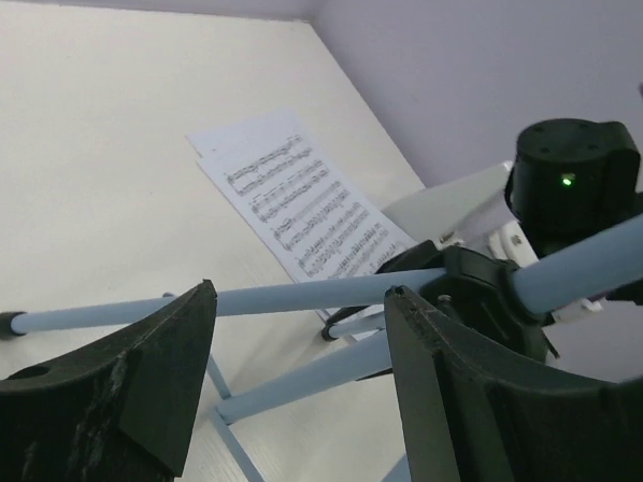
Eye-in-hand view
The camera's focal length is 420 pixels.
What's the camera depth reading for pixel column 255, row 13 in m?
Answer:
Pixel column 255, row 13 sits about 0.708 m away.
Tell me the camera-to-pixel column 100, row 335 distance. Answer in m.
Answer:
Roughly 0.337 m.
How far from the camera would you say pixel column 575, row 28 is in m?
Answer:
0.630 m, roughly.
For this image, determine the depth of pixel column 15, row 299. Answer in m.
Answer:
Roughly 0.311 m from the viewpoint.
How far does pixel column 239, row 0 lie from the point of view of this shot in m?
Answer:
I'd estimate 0.659 m.
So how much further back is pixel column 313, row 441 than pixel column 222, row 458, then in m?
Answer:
That's about 0.061 m.
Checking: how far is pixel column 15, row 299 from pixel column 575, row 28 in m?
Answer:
0.781 m or so.
